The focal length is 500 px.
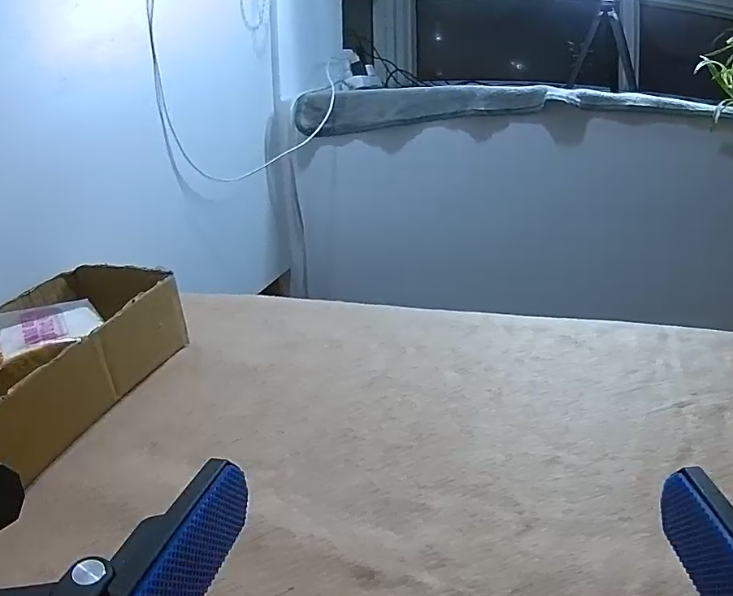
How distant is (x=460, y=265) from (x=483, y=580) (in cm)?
68.3

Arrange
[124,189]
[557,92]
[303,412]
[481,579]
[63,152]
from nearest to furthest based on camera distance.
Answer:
1. [481,579]
2. [303,412]
3. [63,152]
4. [124,189]
5. [557,92]

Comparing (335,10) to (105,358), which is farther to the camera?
(335,10)

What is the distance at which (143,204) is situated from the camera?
0.583 meters

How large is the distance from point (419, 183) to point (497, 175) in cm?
12.9

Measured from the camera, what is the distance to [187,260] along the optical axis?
67.9 cm

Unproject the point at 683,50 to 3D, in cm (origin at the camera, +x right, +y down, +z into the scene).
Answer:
(90.2, -76.5, 113.6)

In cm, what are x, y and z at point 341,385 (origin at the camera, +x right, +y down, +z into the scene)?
(-1.8, 5.9, 34.3)

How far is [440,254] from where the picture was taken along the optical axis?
2.763 feet

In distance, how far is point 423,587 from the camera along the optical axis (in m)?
0.186

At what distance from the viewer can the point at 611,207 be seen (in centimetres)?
71.3

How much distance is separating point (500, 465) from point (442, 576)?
0.081 metres

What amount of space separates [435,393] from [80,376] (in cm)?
24.5

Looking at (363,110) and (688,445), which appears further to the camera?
(363,110)

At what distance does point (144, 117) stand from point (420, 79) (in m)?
1.135

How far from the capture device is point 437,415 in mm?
302

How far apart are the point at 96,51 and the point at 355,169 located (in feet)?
1.594

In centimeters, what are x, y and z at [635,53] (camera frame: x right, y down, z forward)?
(75.8, -74.5, 119.9)

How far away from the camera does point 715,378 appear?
0.293 metres

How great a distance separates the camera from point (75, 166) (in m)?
0.469

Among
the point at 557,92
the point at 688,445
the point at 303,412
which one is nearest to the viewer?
the point at 688,445

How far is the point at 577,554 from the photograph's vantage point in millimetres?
189

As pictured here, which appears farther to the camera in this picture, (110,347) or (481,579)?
(110,347)
